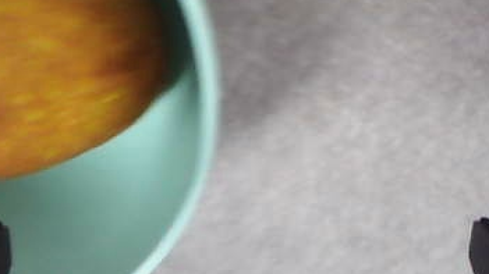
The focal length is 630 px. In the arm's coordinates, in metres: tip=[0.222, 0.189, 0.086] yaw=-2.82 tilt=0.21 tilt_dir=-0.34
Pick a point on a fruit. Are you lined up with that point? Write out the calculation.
Fruit: pixel (20, 49)
Where the gripper would land: (276, 142)
Error right in the image ≈ -0.050 m
Error up in the image ≈ 0.034 m
Image right, in the arm's axes = (cos(yaw), sin(yaw)) = (cos(-2.82), sin(-2.82)) = (-0.949, -0.316)
Image up, in the arm's axes = (-sin(yaw), cos(yaw)) = (0.316, -0.949)
Move = error right × image right + error up × image up = -0.050 × (-0.949, -0.316) + 0.034 × (0.316, -0.949) = (0.058, -0.016) m
Target = tip + move = (0.222, 0.189) + (0.058, -0.016) = (0.280, 0.173) m
Length of the move = √(0.058² + (-0.016)²) = 0.060 m
Lined up (within 0.02 m)? 0.060 ≥ 0.02, so no
